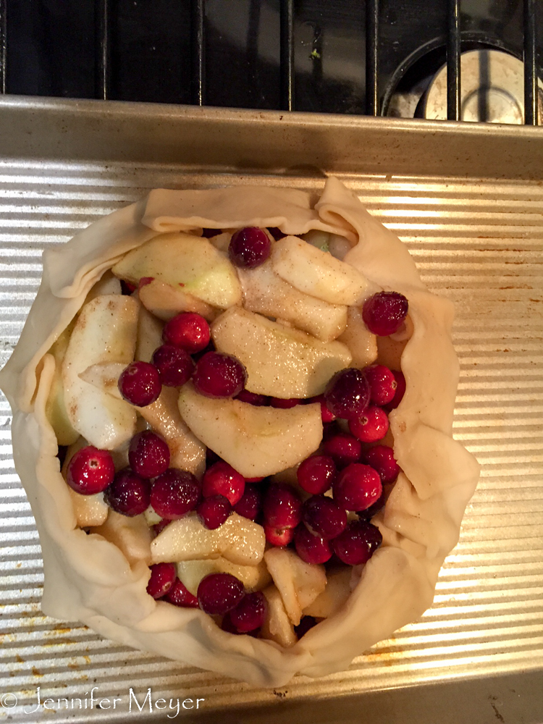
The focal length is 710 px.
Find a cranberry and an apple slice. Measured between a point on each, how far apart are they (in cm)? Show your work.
Cranberry: pixel (219, 375), depth ≈ 26.9 cm
Apple slice: pixel (93, 349), depth ≈ 28.6 cm
Offset in the image plane ≈ 5.3 cm
Depth offset = 28.6 - 26.9 = 1.7 cm
Distance = sqrt(offset in the image plane^2 + depth offset^2) = sqrt(5.3^2 + 1.7^2) = 5.6 cm
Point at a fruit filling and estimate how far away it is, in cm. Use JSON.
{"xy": [237, 423], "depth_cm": 27.7}
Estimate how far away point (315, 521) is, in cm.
28.7
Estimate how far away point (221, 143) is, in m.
0.338
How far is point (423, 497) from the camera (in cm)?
30.1
